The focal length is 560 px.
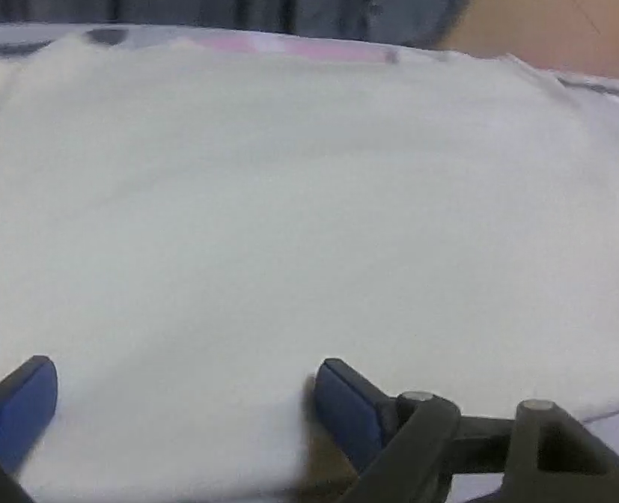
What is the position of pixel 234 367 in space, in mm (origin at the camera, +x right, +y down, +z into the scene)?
(-21, 33, 155)

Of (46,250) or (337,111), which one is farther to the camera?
(337,111)

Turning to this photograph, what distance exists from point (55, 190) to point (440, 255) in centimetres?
14.5

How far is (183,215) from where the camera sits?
192mm

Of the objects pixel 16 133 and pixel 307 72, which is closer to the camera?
pixel 16 133

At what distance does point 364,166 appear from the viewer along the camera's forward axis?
0.230 m

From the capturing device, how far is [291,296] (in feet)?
0.589

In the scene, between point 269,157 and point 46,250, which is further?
point 269,157

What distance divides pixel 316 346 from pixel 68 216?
9.6 centimetres

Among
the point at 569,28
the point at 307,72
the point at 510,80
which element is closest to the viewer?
the point at 307,72

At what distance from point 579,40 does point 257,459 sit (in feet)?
5.269

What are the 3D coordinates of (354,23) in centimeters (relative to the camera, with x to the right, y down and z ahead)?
(11.4, -49.0, 114.7)

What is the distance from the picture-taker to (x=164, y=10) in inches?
42.84

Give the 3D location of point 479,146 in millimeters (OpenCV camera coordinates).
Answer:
(86, -50, 265)

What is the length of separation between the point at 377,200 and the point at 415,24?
1.076 metres

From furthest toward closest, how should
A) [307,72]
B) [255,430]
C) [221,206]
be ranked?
[307,72], [221,206], [255,430]

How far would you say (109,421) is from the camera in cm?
13.4

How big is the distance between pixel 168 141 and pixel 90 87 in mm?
60

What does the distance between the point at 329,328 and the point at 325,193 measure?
62mm

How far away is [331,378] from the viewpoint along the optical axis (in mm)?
140

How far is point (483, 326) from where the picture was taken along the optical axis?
7.33 inches

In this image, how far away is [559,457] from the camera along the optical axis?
8.8cm

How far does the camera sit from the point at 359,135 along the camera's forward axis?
0.246 meters
